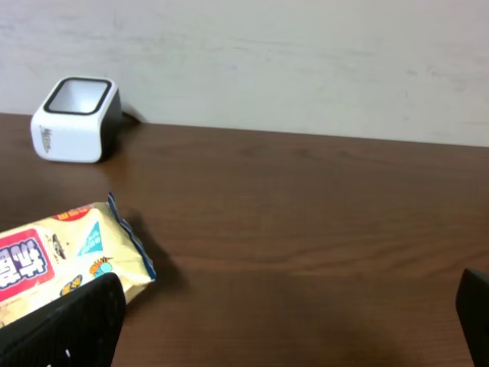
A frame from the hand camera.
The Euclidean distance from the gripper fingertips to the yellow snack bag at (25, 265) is 8.9 inches.
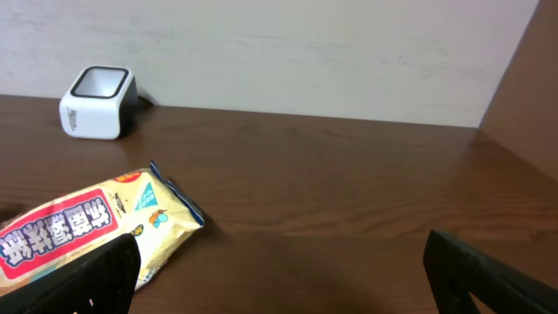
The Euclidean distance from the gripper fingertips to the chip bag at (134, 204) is 8.6 inches.
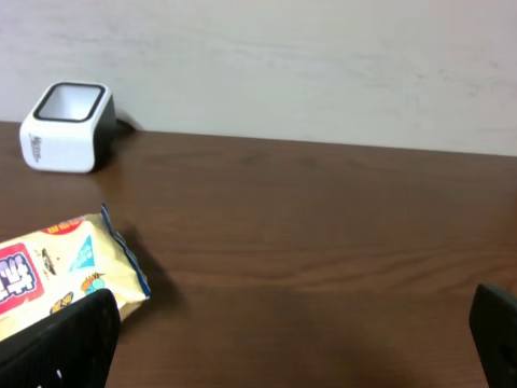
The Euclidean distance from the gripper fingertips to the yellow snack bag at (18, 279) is 8.9 inches.
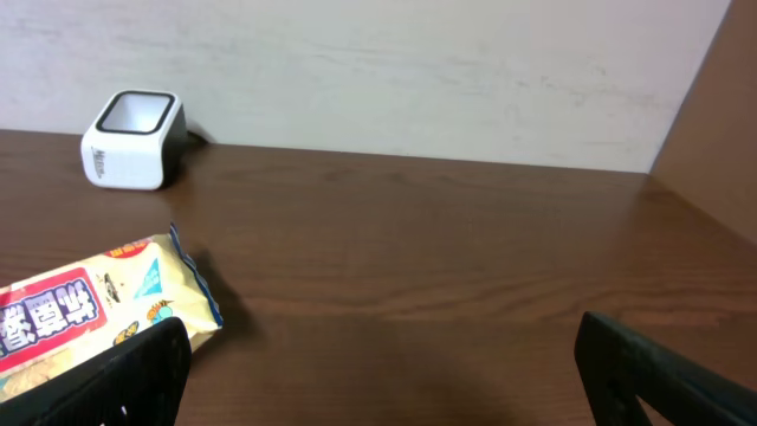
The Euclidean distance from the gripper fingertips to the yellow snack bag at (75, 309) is 8.9 inches.
